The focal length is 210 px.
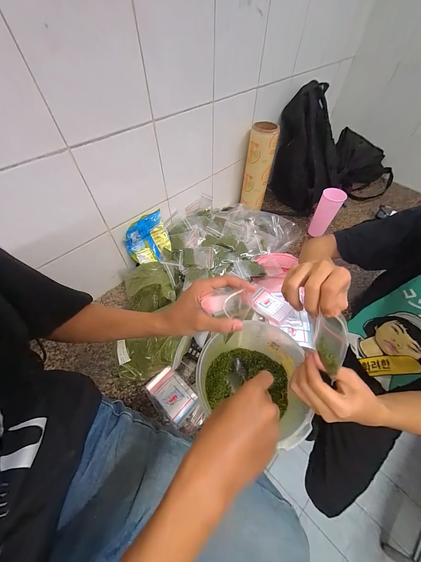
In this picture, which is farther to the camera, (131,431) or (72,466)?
(131,431)

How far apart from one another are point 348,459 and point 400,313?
1.612ft

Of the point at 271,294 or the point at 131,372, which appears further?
the point at 271,294

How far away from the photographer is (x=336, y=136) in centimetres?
99.7

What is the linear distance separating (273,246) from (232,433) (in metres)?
0.637

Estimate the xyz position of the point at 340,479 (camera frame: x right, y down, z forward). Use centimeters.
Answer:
(39.0, 59.3, 62.6)

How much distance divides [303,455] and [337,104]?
1.712 meters

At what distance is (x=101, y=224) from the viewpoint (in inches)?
20.64

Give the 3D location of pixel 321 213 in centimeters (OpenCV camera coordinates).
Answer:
(39.0, -23.8, 73.6)

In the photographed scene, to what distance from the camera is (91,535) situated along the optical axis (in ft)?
0.956

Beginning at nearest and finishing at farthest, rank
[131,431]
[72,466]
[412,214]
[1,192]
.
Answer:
[72,466]
[131,431]
[1,192]
[412,214]

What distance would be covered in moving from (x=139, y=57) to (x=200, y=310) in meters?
0.491

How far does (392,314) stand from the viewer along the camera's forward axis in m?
0.559

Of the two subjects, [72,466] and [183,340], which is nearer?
[72,466]

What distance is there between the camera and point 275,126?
0.669m

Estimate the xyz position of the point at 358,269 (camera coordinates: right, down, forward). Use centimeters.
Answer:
(52.0, -4.2, 73.6)

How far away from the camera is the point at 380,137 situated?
1.028m

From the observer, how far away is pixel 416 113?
3.046 ft

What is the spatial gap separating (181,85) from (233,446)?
2.367 ft

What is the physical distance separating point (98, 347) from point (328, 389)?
55.2 centimetres

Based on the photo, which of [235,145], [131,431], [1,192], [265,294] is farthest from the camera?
[235,145]

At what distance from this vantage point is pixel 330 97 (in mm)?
877

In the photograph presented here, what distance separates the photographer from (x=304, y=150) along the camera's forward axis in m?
0.801
